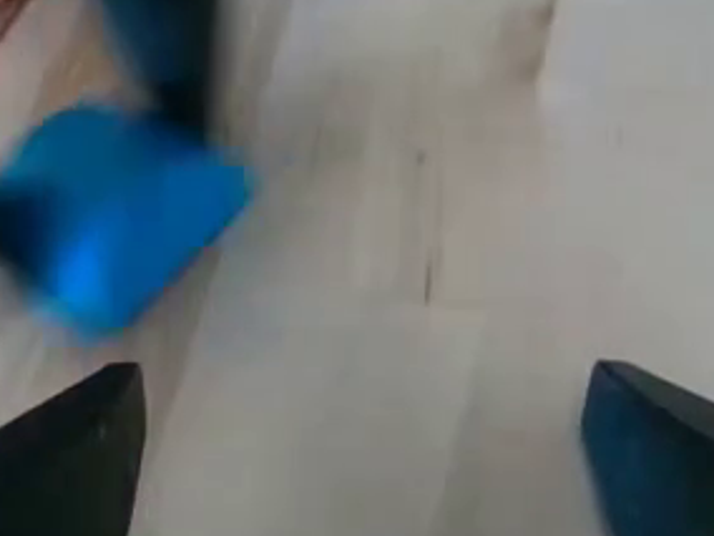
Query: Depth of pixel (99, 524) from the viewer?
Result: 87 mm
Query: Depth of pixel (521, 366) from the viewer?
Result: 123 mm
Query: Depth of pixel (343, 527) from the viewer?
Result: 114 mm
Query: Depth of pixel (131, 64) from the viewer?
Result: 150 mm
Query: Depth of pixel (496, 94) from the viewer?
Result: 156 mm
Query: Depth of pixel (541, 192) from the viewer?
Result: 141 mm
